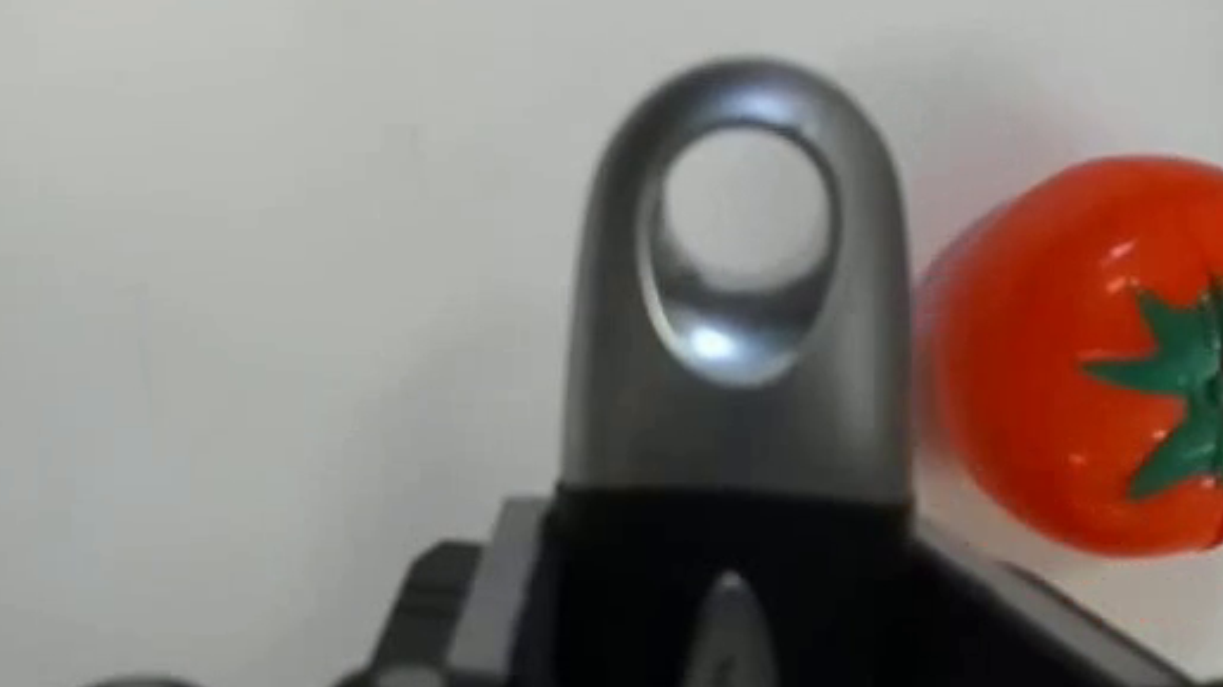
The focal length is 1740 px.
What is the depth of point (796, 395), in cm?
15.4
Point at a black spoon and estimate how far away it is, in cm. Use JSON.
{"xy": [739, 424], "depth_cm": 15.3}
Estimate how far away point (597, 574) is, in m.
0.15
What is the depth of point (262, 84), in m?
0.25
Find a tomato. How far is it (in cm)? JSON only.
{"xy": [1133, 357], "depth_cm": 23.8}
